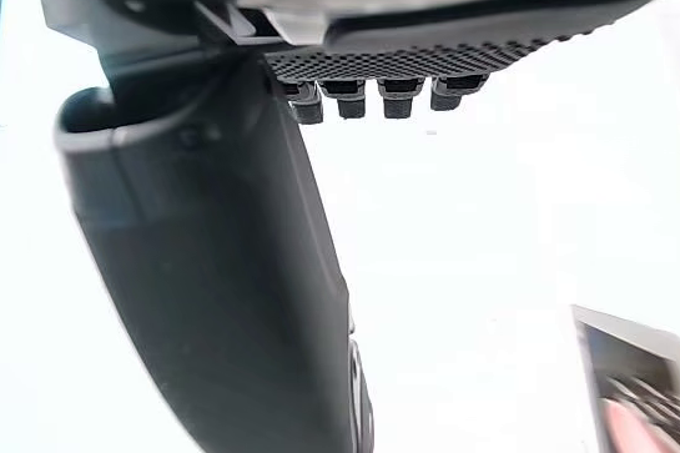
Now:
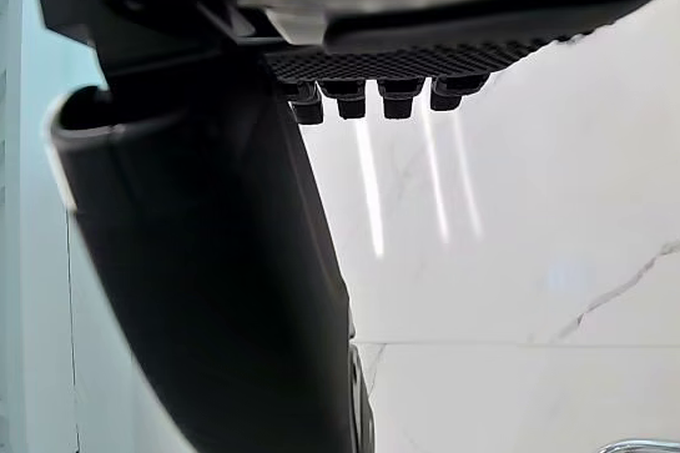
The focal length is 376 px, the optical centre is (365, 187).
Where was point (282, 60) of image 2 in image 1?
on the gripper
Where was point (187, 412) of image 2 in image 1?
on the gripper
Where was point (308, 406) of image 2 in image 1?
on the gripper
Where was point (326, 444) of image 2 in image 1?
on the gripper
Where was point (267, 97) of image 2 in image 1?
on the gripper
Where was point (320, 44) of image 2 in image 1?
on the gripper
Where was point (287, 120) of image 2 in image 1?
on the gripper
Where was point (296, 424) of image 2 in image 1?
on the gripper
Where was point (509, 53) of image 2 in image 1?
on the gripper
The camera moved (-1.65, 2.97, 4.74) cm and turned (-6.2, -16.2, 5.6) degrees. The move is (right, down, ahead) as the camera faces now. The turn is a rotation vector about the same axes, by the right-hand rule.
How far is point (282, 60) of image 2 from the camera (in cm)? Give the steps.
Same point in image 1: it moves with the camera, so can't triangulate
Depth ≈ 7.0 cm
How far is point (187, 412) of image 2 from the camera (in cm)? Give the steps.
Same point in image 1: it moves with the camera, so can't triangulate
Depth ≈ 6.1 cm
